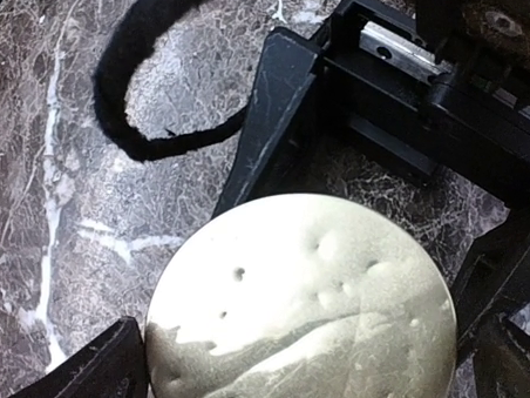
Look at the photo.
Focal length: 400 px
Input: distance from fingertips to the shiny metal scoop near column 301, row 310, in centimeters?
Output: 1
